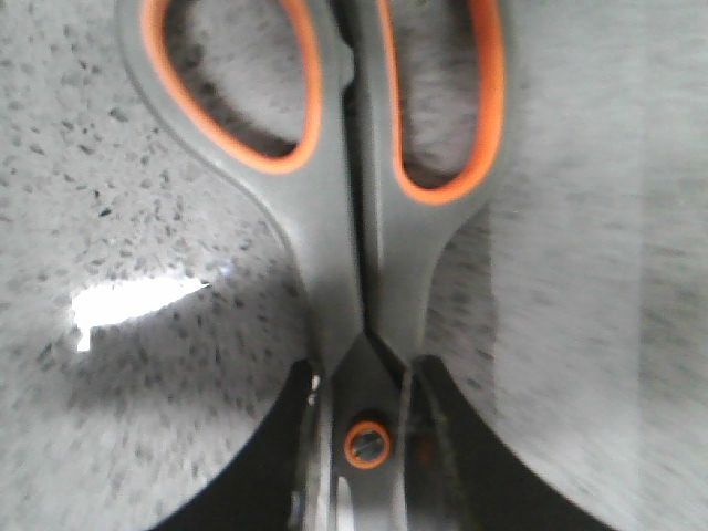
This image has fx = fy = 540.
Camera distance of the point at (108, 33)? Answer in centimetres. About 11.7 cm from the camera.
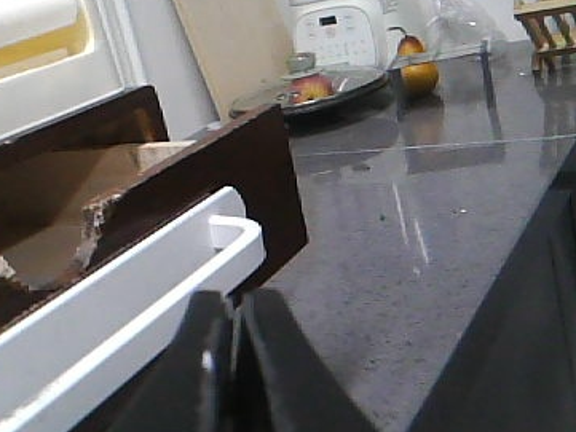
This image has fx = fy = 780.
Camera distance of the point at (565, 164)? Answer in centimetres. About 78.4 cm from the camera.
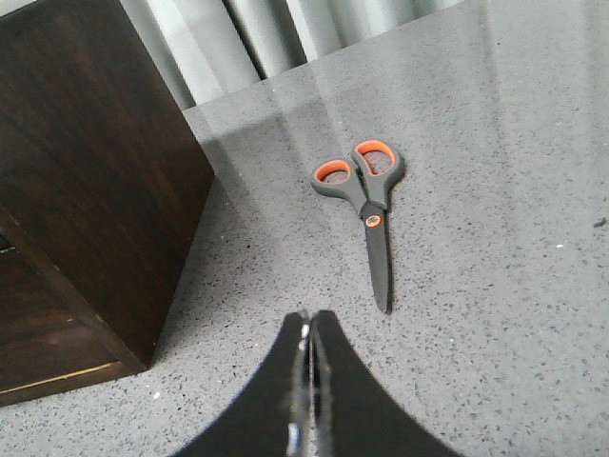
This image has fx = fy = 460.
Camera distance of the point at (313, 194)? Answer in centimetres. About 41.3 cm from the camera.
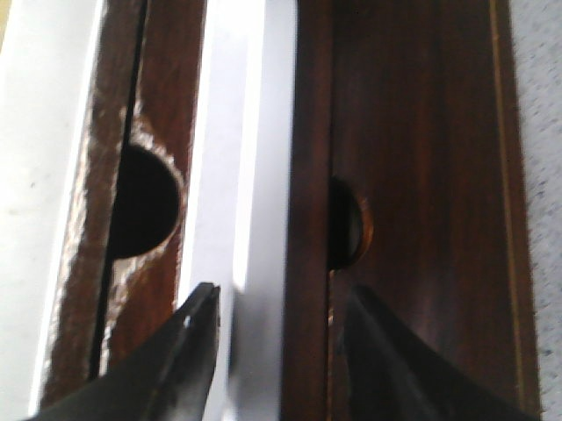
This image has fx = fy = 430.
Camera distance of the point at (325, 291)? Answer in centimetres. About 17.0 cm from the camera.
